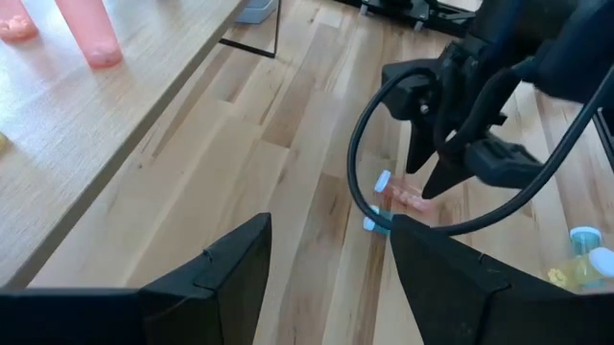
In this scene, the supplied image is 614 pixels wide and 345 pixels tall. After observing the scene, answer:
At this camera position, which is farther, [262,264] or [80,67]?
[80,67]

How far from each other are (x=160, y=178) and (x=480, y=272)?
32.5 centimetres

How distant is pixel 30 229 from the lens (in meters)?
0.142

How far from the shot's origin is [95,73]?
201 mm

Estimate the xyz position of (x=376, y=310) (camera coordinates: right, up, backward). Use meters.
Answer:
(0.063, -0.126, -0.288)

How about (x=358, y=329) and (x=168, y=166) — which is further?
(x=168, y=166)

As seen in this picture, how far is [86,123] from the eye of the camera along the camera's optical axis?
179mm

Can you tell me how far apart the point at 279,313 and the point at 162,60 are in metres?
0.225

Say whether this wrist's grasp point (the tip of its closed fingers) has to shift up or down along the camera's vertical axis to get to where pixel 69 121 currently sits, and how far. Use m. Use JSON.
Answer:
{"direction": "up", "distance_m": 0.050}

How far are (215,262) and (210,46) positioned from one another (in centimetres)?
22.3

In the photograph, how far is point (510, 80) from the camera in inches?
9.02

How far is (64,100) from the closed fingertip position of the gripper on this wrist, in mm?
186

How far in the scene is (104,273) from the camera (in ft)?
0.882

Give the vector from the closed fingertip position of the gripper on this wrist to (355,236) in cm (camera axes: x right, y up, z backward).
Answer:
(3.9, -4.5, -21.7)

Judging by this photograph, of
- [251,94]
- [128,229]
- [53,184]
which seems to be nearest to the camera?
[53,184]

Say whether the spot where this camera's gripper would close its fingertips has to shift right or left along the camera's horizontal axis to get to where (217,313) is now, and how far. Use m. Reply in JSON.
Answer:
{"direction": "left", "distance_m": 0.027}

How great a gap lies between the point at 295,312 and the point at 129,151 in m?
0.191

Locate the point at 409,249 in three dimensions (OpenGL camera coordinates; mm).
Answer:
(30, -22, -91)

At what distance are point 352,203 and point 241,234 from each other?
0.271 meters

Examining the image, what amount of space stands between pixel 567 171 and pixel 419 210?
248 mm

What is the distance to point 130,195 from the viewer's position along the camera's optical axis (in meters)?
0.312

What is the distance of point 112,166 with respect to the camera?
0.172 metres

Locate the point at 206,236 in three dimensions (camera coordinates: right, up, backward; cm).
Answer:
(-9.9, -5.9, -30.2)

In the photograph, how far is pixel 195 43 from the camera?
0.767 feet

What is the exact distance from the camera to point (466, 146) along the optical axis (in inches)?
10.00

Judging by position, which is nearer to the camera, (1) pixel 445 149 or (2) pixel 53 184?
(2) pixel 53 184

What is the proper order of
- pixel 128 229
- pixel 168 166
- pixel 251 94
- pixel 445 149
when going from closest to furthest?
pixel 445 149
pixel 128 229
pixel 168 166
pixel 251 94
